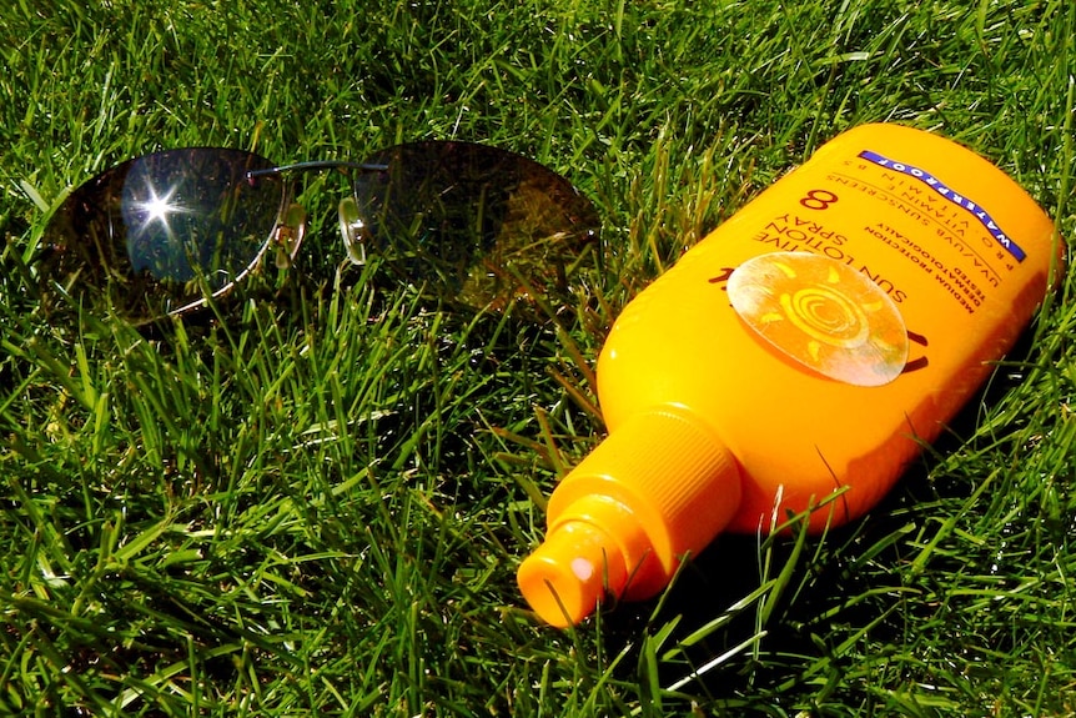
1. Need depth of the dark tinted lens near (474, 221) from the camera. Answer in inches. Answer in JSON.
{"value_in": 19.8}
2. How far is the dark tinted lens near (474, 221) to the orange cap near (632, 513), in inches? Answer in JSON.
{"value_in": 5.3}
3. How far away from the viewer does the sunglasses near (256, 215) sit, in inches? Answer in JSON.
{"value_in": 19.7}
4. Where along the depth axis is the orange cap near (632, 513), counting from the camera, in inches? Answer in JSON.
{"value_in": 15.5}
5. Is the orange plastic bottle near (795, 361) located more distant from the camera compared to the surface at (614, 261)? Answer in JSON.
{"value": false}
